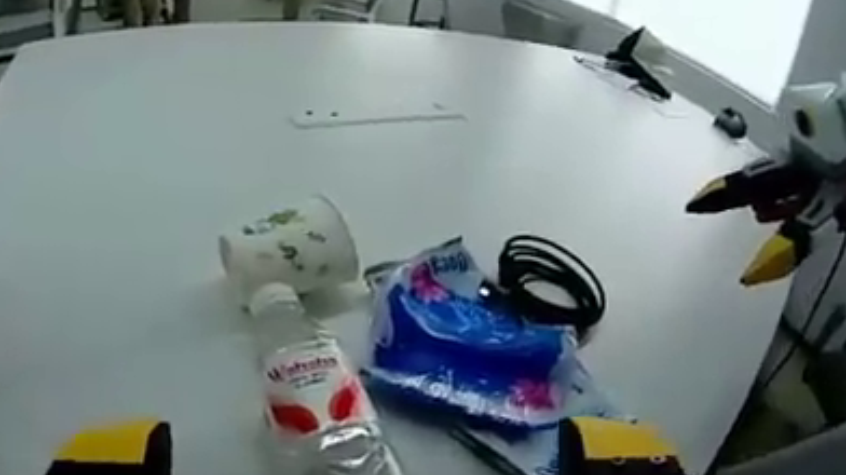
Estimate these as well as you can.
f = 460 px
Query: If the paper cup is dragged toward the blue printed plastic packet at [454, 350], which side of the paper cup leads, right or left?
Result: right
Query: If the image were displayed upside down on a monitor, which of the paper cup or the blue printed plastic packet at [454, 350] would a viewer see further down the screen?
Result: the paper cup
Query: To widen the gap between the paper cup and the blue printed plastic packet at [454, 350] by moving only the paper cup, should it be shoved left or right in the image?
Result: left
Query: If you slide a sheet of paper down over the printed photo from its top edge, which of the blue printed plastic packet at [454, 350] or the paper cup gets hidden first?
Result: the paper cup
